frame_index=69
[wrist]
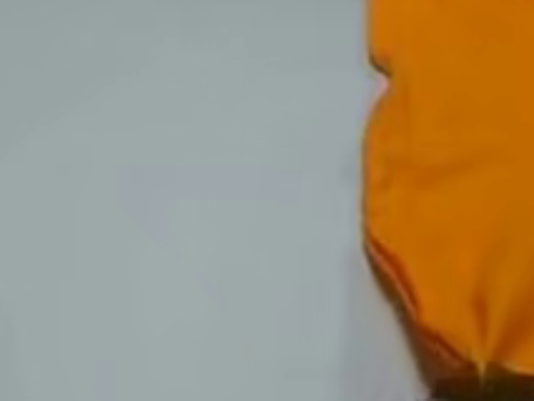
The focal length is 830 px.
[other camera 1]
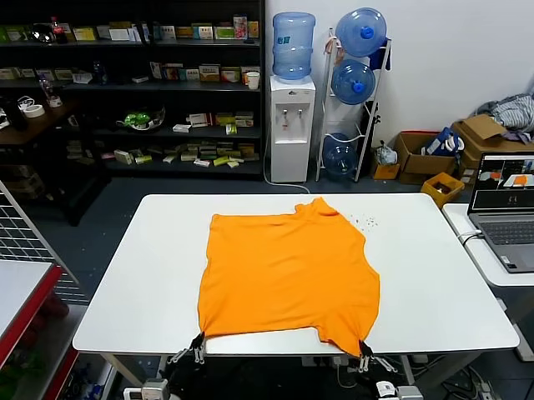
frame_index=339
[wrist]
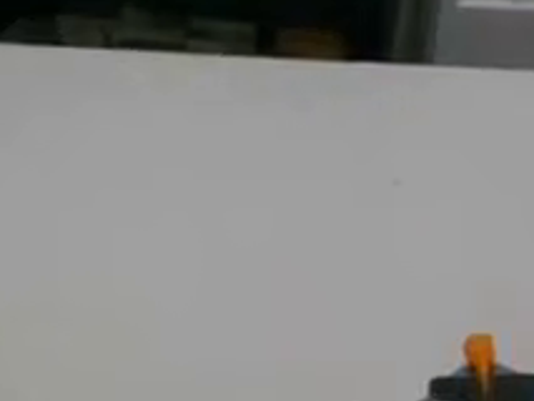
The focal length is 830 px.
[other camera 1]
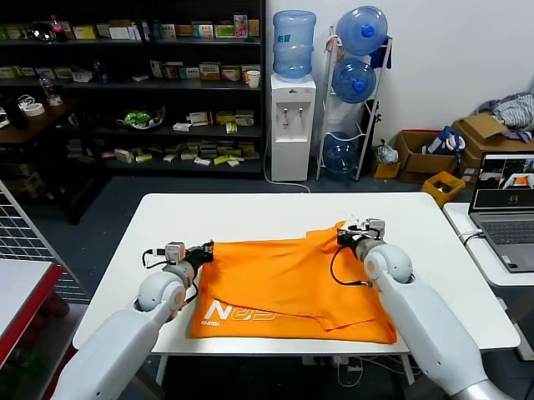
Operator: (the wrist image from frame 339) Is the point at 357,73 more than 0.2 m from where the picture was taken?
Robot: yes
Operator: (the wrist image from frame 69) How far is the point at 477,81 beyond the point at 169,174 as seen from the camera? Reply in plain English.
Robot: I'd say 0.071 m.
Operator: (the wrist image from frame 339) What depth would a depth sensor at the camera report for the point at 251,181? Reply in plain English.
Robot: 0.382 m from the camera.
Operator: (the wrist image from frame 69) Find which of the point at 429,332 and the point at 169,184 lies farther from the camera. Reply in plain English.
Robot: The point at 169,184 is further.
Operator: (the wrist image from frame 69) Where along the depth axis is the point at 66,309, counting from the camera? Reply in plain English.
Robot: Roughly 0.282 m.
